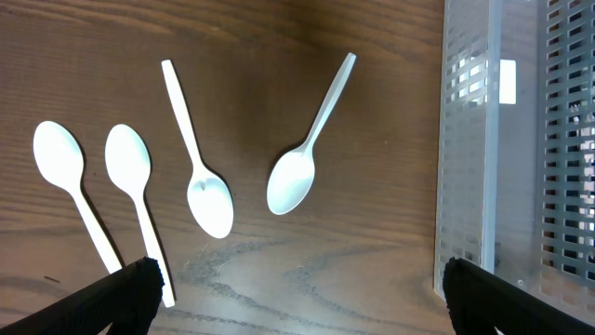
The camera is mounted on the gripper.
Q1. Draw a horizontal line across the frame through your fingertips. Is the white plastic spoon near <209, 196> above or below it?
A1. above

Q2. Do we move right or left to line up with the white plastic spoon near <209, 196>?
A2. left

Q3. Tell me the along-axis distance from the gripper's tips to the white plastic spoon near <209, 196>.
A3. ~16.5 cm

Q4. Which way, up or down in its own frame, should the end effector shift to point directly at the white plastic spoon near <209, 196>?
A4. down

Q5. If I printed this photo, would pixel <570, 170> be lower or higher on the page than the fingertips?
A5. higher

